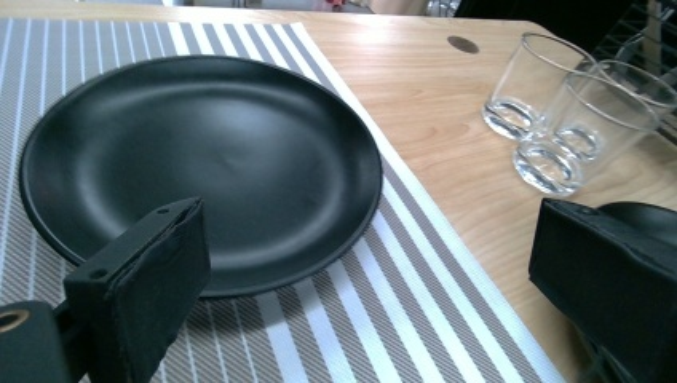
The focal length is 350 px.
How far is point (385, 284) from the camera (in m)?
0.21
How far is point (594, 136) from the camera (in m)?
0.26
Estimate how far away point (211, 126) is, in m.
0.26
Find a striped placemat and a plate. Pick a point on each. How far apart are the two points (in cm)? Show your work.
Striped placemat: at (403, 316), depth ≈ 20.4 cm
Plate: at (214, 128), depth ≈ 26.1 cm
Difference across the image ≈ 17.9 cm
Depth difference = 26.1 − 20.4 = 5.7 cm
Straight-line distance = √(difference across the image² + depth difference²) = √(17.9² + 5.7²) = 18.8 cm
